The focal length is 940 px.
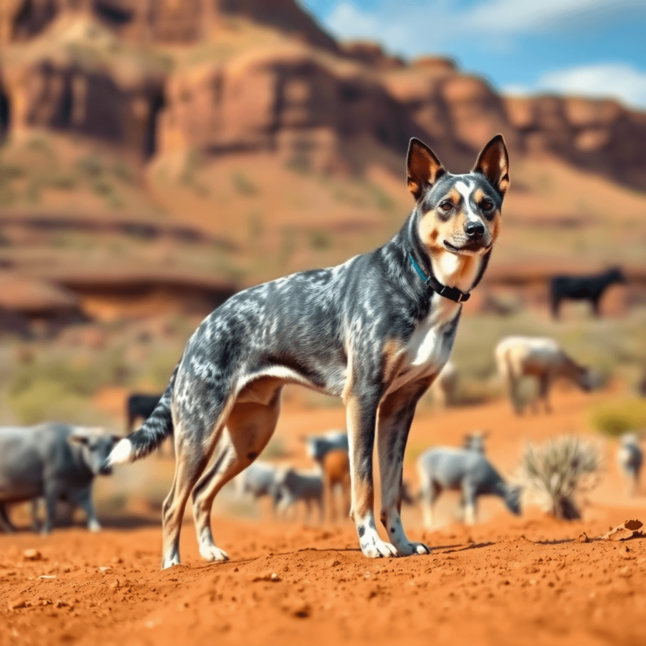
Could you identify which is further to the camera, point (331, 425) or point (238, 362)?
point (331, 425)

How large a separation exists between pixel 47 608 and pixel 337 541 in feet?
14.6

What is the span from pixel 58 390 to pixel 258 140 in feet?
138

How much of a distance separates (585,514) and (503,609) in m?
8.46

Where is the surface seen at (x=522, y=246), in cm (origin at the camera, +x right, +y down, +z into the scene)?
(1336, -509, 6294)

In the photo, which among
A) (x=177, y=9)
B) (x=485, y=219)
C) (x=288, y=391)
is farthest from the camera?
(x=177, y=9)

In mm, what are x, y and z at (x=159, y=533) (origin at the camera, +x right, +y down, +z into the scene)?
(-1991, 2562, 11430)

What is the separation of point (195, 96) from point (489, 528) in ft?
195

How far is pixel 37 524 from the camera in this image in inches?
492

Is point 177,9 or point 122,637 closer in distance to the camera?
point 122,637

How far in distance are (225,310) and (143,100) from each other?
61545 millimetres

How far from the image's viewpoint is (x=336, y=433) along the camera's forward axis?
14.9 meters

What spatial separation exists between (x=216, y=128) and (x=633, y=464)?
54.0 m

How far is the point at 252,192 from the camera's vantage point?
62219 mm

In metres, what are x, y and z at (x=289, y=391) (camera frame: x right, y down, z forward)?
(-1.00, 2.01, 27.73)

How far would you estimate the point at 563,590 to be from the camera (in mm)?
4223

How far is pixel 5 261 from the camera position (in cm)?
4891

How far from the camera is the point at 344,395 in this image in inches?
249

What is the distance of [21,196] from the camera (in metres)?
56.5

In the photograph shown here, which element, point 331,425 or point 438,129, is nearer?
point 331,425

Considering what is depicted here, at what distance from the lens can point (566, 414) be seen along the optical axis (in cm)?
2030

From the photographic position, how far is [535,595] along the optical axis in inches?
163

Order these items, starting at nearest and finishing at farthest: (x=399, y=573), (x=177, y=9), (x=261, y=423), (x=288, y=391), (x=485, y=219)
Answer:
(x=399, y=573), (x=485, y=219), (x=261, y=423), (x=288, y=391), (x=177, y=9)
